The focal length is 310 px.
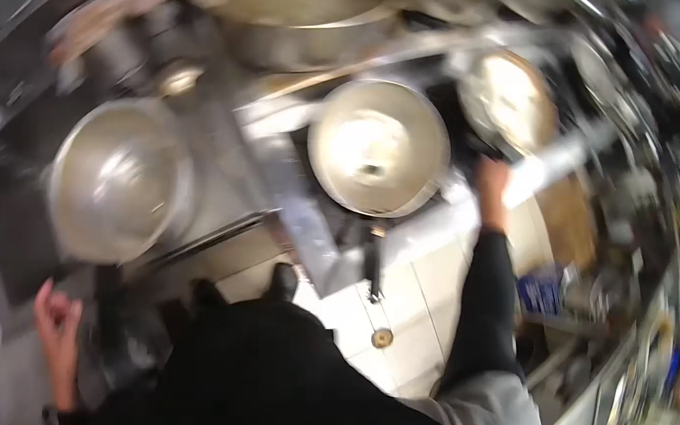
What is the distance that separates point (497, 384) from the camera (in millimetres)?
207

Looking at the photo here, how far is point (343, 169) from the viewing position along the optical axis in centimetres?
69.5

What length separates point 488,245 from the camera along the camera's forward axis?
48.4 centimetres

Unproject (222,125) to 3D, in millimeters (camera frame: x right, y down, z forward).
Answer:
(-227, -173, 549)

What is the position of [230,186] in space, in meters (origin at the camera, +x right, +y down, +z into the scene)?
(-0.211, -0.052, 0.563)

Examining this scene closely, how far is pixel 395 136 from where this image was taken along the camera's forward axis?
0.657 metres

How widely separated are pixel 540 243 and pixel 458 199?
1.329 m

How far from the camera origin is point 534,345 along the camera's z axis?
55.03 inches

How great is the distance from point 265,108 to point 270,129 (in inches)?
2.13

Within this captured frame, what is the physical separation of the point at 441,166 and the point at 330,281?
0.352 meters

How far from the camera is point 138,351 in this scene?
907 mm

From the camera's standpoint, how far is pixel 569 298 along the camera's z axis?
3.959 feet

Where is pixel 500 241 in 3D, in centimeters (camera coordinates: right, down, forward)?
(27.7, 4.5, 46.9)

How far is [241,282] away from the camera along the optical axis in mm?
1404

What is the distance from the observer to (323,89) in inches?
25.53
